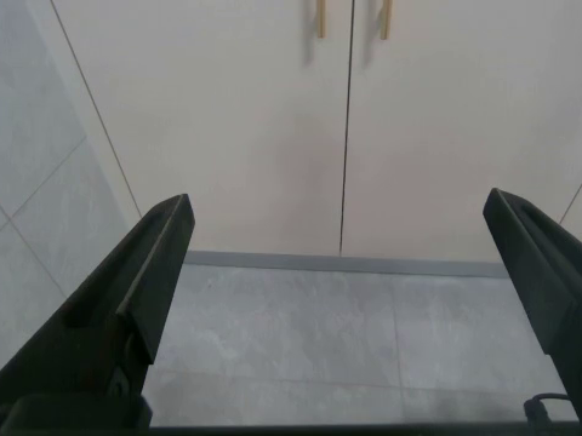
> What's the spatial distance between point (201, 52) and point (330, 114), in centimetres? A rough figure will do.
About 21cm apart.
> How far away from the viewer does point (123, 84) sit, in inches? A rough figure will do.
Roughly 25in.
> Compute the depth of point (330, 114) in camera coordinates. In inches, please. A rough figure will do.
Somewhere near 25in.
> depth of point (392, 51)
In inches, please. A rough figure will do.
Looks like 22in.
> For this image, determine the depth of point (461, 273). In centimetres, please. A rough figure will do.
It's about 94cm away.
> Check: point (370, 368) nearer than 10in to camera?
no
